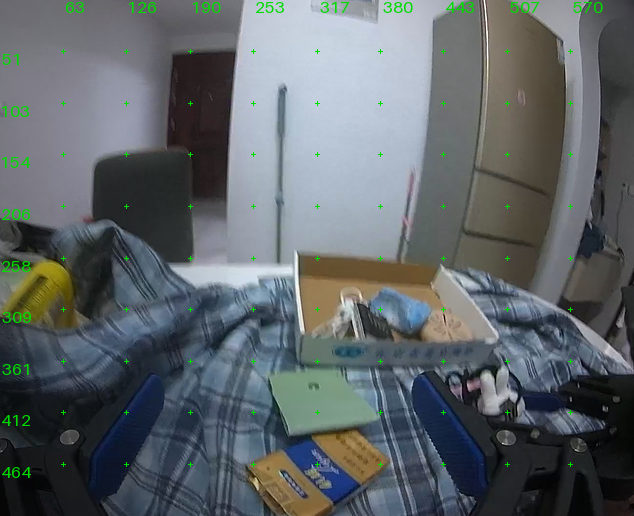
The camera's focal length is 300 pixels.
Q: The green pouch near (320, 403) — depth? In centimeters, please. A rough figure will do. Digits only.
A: 22
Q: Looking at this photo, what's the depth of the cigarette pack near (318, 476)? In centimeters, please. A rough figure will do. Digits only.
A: 15
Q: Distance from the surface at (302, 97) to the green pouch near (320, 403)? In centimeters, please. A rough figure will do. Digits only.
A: 135
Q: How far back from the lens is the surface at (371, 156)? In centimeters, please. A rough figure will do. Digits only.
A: 140
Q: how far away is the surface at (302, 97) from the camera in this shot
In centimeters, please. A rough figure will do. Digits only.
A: 126
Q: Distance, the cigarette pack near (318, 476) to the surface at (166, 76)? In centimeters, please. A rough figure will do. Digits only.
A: 434
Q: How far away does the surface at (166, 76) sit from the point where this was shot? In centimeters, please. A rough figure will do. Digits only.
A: 306
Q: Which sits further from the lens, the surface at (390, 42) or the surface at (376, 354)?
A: surface at (390, 42)
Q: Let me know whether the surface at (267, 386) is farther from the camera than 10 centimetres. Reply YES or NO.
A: YES
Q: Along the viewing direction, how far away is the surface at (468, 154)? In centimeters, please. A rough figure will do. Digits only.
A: 103
